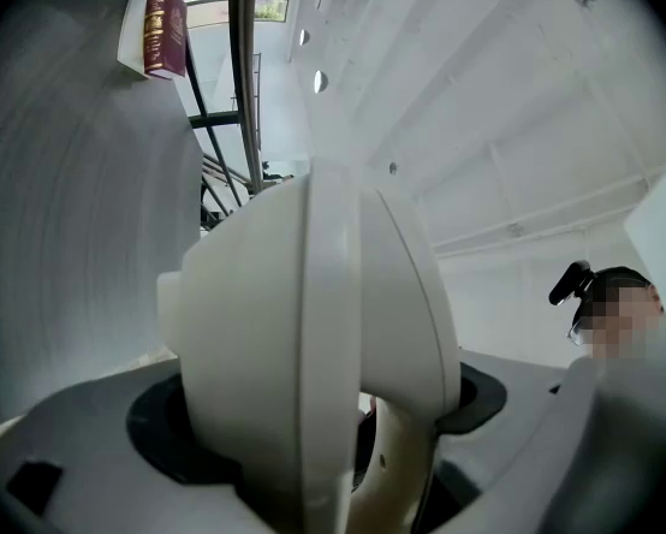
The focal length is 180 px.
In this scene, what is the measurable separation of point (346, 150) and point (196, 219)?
5.135 meters

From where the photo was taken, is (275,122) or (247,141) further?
(275,122)

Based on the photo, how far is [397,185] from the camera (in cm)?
370.4

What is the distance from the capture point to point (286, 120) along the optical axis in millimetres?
4335

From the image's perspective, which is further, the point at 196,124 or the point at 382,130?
the point at 382,130

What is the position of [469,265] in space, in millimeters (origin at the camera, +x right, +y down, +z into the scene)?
(1909, -13, 2243)

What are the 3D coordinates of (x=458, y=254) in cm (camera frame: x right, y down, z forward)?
(181.9, -17.1, 236.8)

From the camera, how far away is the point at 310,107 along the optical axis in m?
4.476

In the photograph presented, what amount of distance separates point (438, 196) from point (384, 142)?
210.7 centimetres

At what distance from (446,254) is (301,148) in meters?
4.400

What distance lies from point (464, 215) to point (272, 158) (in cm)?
447.2

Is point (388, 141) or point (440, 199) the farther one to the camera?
point (388, 141)

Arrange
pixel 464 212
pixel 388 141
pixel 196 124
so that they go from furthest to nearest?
pixel 388 141 → pixel 464 212 → pixel 196 124

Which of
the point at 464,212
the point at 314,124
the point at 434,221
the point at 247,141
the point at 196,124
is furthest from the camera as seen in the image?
the point at 314,124

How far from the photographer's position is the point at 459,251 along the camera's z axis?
2.340 metres

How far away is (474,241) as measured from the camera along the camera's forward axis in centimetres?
213.8

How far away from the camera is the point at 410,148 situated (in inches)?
122.69

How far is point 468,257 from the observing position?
2.234 meters

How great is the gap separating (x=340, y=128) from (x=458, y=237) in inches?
183.91

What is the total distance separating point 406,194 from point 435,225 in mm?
931

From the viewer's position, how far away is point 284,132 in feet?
14.057

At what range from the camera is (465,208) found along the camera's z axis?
2.326m

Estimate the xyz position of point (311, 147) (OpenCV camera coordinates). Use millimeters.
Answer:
(-555, -3331, 4474)
